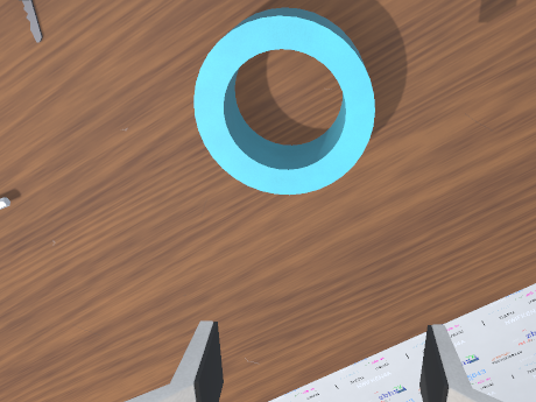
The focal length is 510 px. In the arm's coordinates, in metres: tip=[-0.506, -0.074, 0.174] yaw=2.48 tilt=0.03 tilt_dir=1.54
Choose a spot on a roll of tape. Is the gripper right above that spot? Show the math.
Roll of tape: pixel (261, 153)
Going straight down, the gripper lands at: (320, 119)
Error right in the picture ≈ -0.040 m
Error up in the picture ≈ -0.015 m
Picture right, in the arm's axes = (cos(yaw), sin(yaw)) = (cos(2.48), sin(2.48)) = (-0.789, 0.614)
Picture up, in the arm's axes = (-sin(yaw), cos(yaw)) = (-0.614, -0.789)
Move = error right × picture right + error up × picture up = -0.040 × (-0.789, 0.614) + (-0.015) × (-0.614, -0.789) = (0.041, -0.013) m
Goal = tip + move = (-0.506, -0.074) + (0.041, -0.013) = (-0.465, -0.087) m
Length of the move = √(0.041² + (-0.013)²) = 0.043 m
Lined up (within 0.02 m)? 0.043 ≥ 0.02, so no
